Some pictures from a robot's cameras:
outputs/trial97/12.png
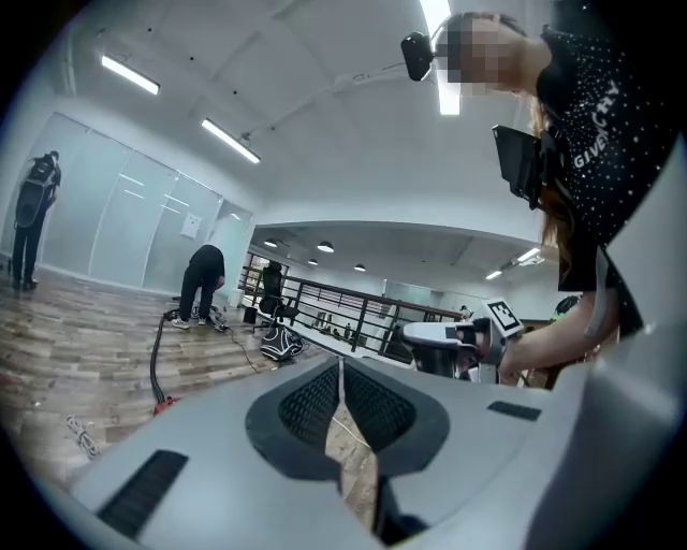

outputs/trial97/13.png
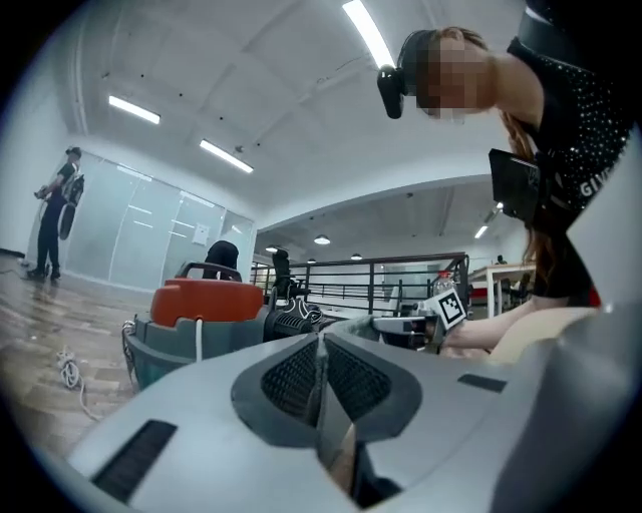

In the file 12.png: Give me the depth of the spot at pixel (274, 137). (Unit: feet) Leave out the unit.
8.9
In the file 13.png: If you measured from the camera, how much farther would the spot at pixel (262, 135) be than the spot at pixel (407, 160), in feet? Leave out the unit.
2.1
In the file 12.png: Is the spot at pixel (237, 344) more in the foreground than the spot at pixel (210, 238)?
yes
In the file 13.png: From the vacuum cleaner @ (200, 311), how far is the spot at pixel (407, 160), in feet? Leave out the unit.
10.6
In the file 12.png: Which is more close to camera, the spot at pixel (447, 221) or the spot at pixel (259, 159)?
spot at pixel (447, 221)
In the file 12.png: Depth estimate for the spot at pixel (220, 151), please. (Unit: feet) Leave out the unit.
8.5
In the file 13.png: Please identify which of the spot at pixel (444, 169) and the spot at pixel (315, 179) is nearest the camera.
spot at pixel (444, 169)
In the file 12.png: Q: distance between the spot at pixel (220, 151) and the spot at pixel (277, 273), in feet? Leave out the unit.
10.5
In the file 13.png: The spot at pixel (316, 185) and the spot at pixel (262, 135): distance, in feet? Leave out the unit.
5.9
